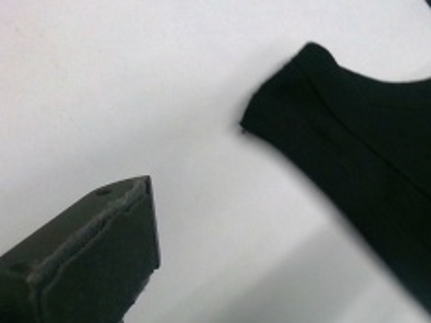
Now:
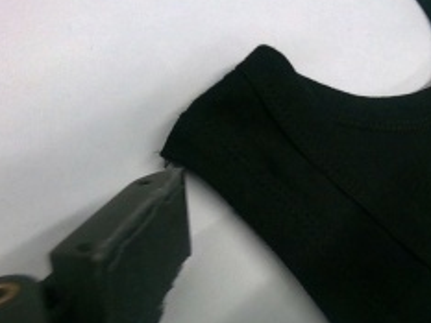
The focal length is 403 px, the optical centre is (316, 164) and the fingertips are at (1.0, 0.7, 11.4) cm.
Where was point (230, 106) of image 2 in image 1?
[288, 88]
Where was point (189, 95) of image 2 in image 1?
[256, 80]
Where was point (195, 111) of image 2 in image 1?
[263, 92]
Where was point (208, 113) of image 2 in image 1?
[272, 94]
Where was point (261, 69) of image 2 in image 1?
[311, 61]
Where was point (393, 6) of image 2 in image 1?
[409, 9]
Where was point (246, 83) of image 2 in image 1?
[300, 72]
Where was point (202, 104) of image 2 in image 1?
[268, 87]
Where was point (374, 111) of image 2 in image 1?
[398, 93]
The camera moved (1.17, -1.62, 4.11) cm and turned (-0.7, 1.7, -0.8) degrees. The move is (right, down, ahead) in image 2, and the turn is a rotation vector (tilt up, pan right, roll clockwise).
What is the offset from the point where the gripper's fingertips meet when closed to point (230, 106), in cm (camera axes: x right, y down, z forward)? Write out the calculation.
In image 1: (288, 88)
Lens distortion: small
Corrected for the turn = (288, 88) rotated by (0.7, -1.7, 0.8) degrees = (277, 82)
Parallax in x = 277 − 230 = 47 px
Pixels from centre = 277 − 316 = -39 px
Depth = (focal length × move right − pixels from centre × move ahead) ÷ parallax = (403 × 1.17 − (-39) × 4.11) ÷ 47 = (471.51 − (-160.29)) ÷ 47 = 631.8 ÷ 47 = 13.4 cm
Right of the camera = (x − centre x) × depth ÷ focal length = (230 − 316) × 13.4 ÷ 403 = -2.9 cm
Down from the camera = (y − centre y) × depth ÷ focal length = (106 − 164) × 13.4 ÷ 403 = -1.9 cm
Offset = (right, down, depth) − fingertips = (-2.9, -1.9, 13.4) − (1.0, 0.7, 11.4) = (-3.9, -2.6, 2.0) cm
Would the fingertips close on that exact spot? no
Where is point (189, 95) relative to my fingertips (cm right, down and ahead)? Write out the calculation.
In image 1: (256, 80)
Lens distortion: small
Corrected for the turn = (256, 80) rotated by (0.7, -1.7, 0.8) degrees = (245, 74)
Parallax in x = 245 − 189 = 56 px
Pixels from centre = 245 − 316 = -71 px
Depth = (focal length × move right − pixels from centre × move ahead) ÷ parallax = (403 × 1.17 − (-71) × 4.11) ÷ 56 = (471.51 − (-291.81)) ÷ 56 = 763.32 ÷ 56 = 13.6 cm
Right of the camera = (x − centre x) × depth ÷ focal length = (189 − 316) × 13.6 ÷ 403 = -4.3 cm
Down from the camera = (y − centre y) × depth ÷ focal length = (95 − 164) × 13.6 ÷ 403 = -2.3 cm
Offset = (right, down, depth) − fingertips = (-4.3, -2.3, 13.6) − (1.0, 0.7, 11.4) = (-5.3, -3.0, 2.2) cm
Would the fingertips close on that exact spot? no
